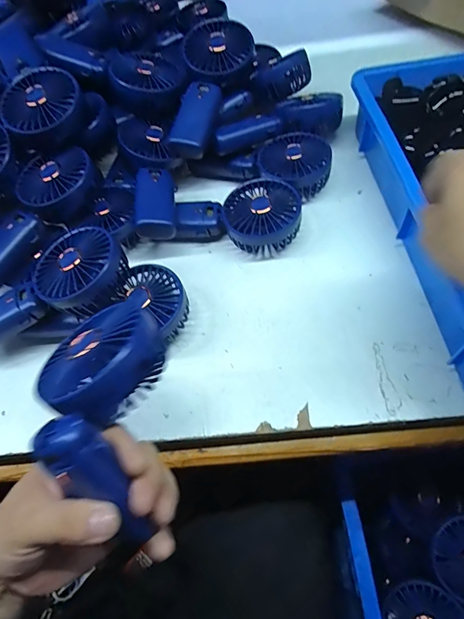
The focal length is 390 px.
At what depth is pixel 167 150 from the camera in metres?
0.462

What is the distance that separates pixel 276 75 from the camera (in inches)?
19.69

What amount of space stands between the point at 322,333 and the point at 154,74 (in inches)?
14.76

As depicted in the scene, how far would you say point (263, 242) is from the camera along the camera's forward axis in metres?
0.421

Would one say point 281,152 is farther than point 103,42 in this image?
No

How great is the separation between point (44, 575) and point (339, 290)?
350mm

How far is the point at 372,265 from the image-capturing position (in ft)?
1.427

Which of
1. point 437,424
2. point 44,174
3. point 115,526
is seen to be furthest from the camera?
point 44,174

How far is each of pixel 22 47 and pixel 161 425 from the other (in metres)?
0.561

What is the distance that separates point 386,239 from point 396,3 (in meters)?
0.543

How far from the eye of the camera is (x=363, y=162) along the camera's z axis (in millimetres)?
517

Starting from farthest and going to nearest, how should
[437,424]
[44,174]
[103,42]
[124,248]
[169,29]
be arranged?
[169,29]
[103,42]
[124,248]
[44,174]
[437,424]

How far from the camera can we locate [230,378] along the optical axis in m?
0.380

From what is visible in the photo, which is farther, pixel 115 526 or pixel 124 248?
pixel 124 248

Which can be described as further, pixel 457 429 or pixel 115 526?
pixel 457 429

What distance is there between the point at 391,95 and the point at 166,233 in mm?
328

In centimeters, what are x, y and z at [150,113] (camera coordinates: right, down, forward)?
(-10.5, -25.2, 50.2)

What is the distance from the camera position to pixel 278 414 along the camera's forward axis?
1.176 ft

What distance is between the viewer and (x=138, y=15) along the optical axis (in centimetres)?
57.8

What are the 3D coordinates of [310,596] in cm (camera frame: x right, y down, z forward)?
(8.5, 31.0, 42.3)

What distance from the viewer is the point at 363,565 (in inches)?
17.68

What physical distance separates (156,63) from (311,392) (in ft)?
1.445

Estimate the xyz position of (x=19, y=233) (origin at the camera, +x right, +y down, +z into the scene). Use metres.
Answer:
(-0.221, -0.078, 0.406)
